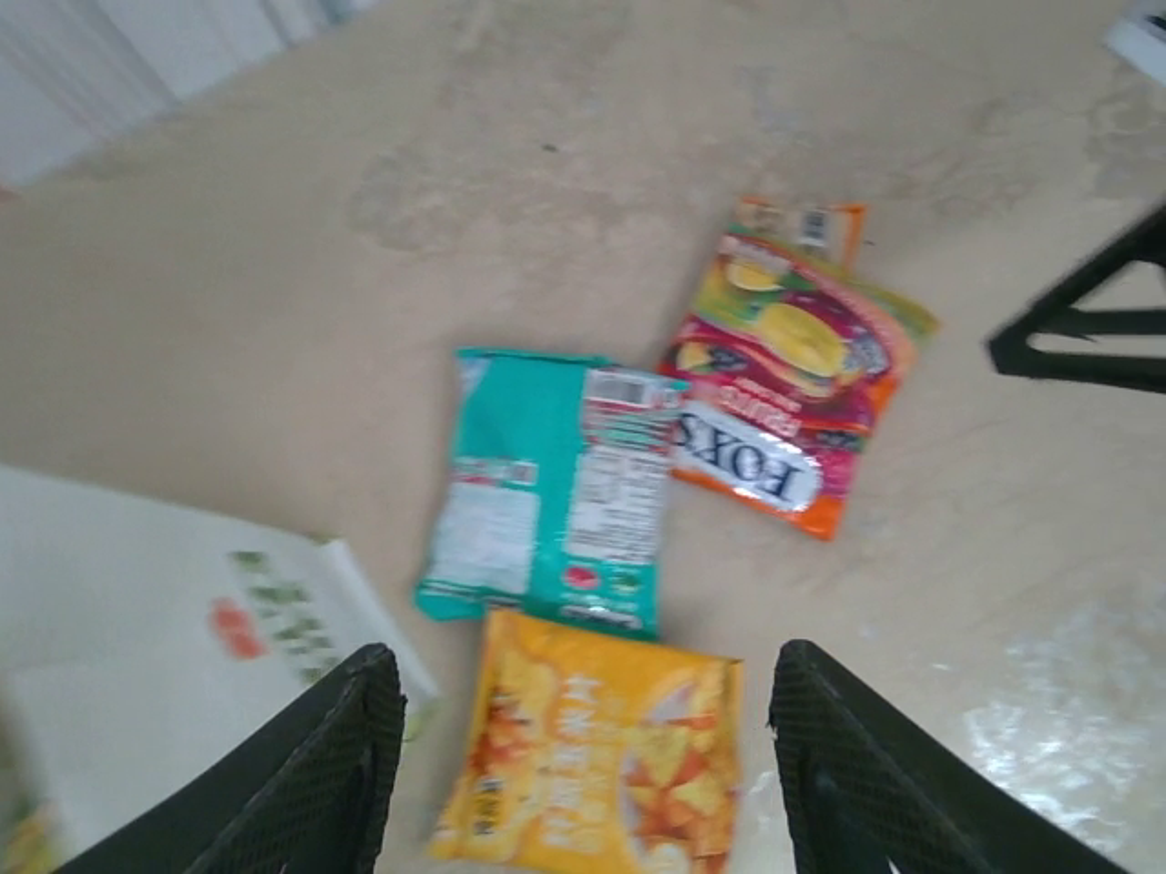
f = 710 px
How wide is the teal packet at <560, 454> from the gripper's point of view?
11.7cm
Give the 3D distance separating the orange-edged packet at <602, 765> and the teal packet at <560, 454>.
16.0cm
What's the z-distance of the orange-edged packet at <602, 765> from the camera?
35.7cm
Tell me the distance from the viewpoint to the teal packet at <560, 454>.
38.1cm
